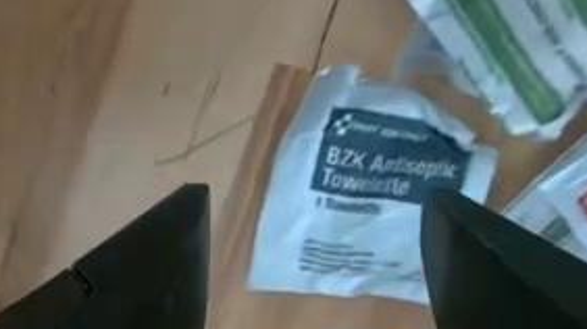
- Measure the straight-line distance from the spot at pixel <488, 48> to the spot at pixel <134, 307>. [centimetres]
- 9.7 centimetres
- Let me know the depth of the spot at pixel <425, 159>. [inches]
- 5.9 inches
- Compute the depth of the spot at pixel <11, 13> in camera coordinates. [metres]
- 0.125 metres
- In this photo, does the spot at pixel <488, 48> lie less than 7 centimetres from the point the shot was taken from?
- Nope
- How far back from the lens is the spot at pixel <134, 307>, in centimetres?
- 6.8 centimetres
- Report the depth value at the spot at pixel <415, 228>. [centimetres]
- 15.7 centimetres
